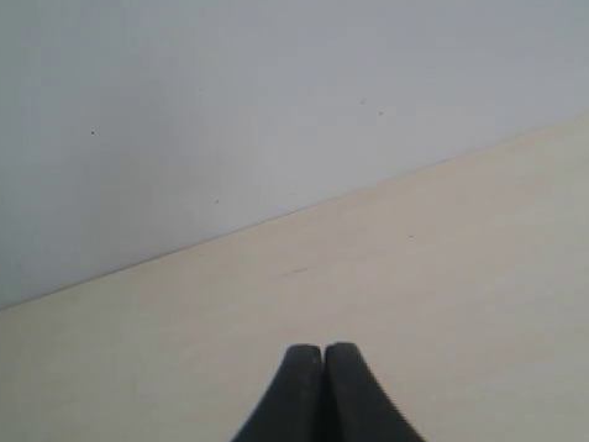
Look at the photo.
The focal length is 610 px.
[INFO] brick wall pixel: not in the image
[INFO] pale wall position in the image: x=292, y=70
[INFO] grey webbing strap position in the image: no grey webbing strap visible
